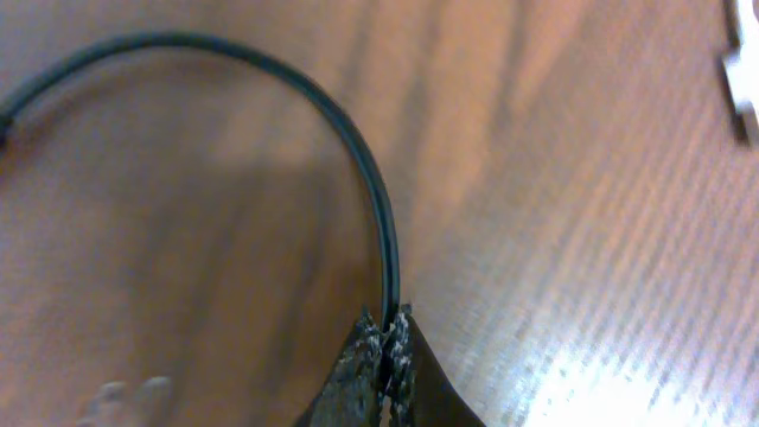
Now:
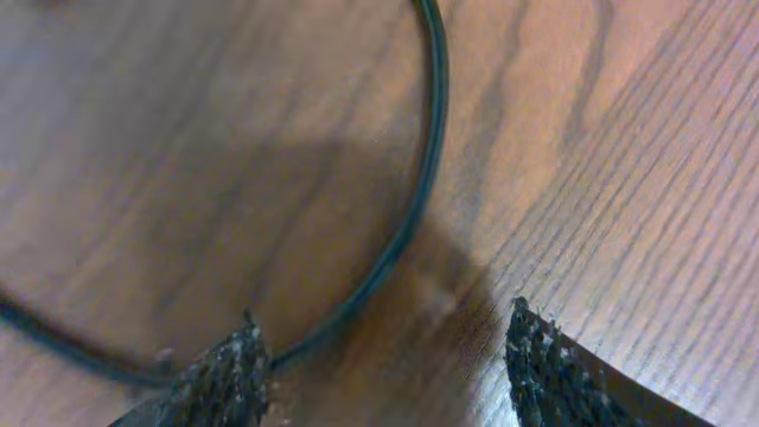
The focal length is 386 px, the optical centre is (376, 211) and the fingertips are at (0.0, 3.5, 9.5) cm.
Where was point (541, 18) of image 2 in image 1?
[458, 8]
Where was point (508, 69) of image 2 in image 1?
[429, 64]
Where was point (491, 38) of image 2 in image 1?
[409, 33]
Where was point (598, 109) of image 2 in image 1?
[523, 95]
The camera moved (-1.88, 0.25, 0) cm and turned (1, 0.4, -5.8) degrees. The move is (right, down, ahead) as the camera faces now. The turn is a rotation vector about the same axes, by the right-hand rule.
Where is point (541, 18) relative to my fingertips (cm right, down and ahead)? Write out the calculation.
Same point in image 1: (458, 8)
Lens distortion: small
Corrected for the turn = (458, 8) rotated by (-1, -0.4, 5.8) degrees = (474, 26)
Shift in x = 474 - 541 = -67 px
Pixels from centre = 474 - 376 = 98 px
Depth = (focal length × move right - pixels from centre × move ahead) / shift = (386 × (-1.88) - 98 × 0) / (-67) = (-725.68 - 0) / (-67) = -725.68 / (-67) = 10.8 cm
Right of the camera = (x - centre x) × depth / focal length = (541 - 376) × 10.8 / 386 = 4.6 cm
Down from the camera = (y - centre y) × depth / focal length = (18 - 211) × 10.8 / 386 = -5.4 cm
Offset = (right, down, depth) - fingertips = (4.6, -5.4, 10.8) - (0.0, 3.5, 9.5) = (4.6, -8.9, 1.3) cm
Between the fingers? no
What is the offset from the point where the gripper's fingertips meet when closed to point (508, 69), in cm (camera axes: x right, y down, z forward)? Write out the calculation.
Same point in image 1: (429, 64)
Lens distortion: small
Corrected for the turn = (429, 64) rotated by (-1, -0.4, 5.8) degrees = (440, 78)
Shift in x = 440 - 508 = -68 px
Pixels from centre = 440 - 376 = 64 px
Depth = (focal length × move right - pixels from centre × move ahead) / shift = (386 × (-1.88) - 64 × 0) / (-68) = (-725.68 - 0) / (-68) = -725.68 / (-68) = 10.7 cm
Right of the camera = (x - centre x) × depth / focal length = (508 - 376) × 10.7 / 386 = 3.7 cm
Down from the camera = (y - centre y) × depth / focal length = (69 - 211) × 10.7 / 386 = -3.9 cm
Offset = (right, down, depth) - fingertips = (3.7, -3.9, 10.7) - (0.0, 3.5, 9.5) = (3.7, -7.4, 1.2) cm
Between the fingers? no
